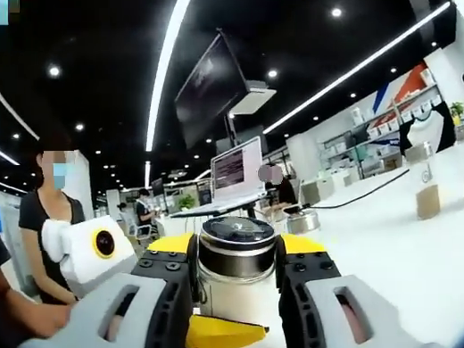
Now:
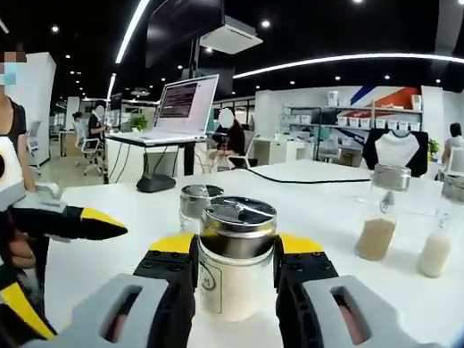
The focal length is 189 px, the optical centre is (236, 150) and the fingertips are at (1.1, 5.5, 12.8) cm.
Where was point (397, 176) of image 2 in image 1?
[421, 149]
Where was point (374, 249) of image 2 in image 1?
[430, 210]
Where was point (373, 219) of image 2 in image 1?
[420, 190]
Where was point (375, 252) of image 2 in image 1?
[432, 211]
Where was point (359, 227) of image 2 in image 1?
[415, 205]
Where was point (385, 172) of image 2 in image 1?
[413, 151]
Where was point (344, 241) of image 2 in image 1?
[407, 218]
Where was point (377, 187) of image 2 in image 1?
[413, 165]
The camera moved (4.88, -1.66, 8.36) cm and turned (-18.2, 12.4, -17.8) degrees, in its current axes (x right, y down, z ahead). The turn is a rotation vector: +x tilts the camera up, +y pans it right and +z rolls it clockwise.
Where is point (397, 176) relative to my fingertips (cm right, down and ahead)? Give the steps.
In image 1: (421, 149)
Lens distortion: too large to triangulate
Depth ≈ 15.4 cm
Right of the camera ≈ 18.3 cm
Down from the camera ≈ 2.9 cm
Offset = (right, down, depth) − fingertips = (18.3, 2.9, 15.4) − (1.1, 5.5, 12.8) = (17.2, -2.6, 2.6) cm
Between the fingers? no
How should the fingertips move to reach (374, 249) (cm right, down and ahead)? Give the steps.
In image 1: (430, 210)
Lens distortion: too large to triangulate
Depth ≈ 16.4 cm
Right of the camera ≈ 17.3 cm
Down from the camera ≈ 12.4 cm
Offset = (right, down, depth) − fingertips = (17.3, 12.4, 16.4) − (1.1, 5.5, 12.8) = (16.2, 6.9, 3.6) cm
Between the fingers? no
